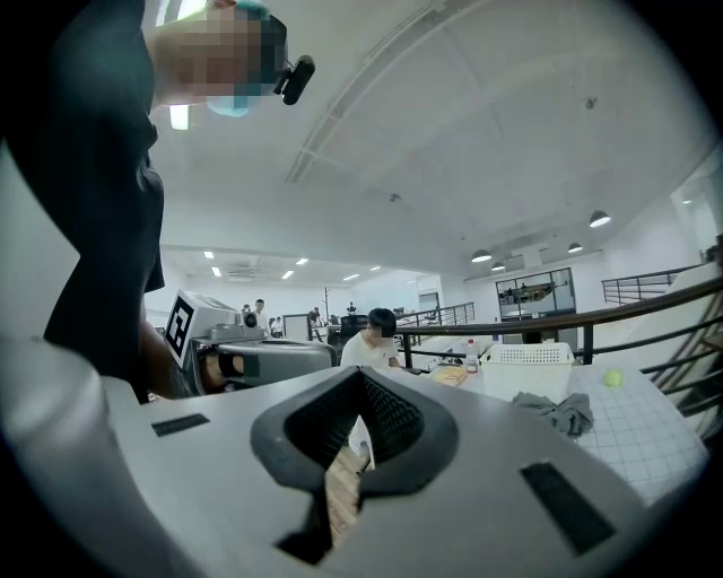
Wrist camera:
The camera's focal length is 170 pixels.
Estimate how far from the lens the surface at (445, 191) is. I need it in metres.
3.161 metres, roughly.

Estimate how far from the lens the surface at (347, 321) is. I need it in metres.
1.466 metres, roughly.

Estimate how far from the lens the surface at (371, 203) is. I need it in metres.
3.465 metres, roughly.

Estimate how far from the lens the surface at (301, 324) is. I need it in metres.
2.057 metres, roughly.

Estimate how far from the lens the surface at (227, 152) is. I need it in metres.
1.600 metres, roughly.

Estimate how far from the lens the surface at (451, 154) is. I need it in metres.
2.236 metres, roughly.

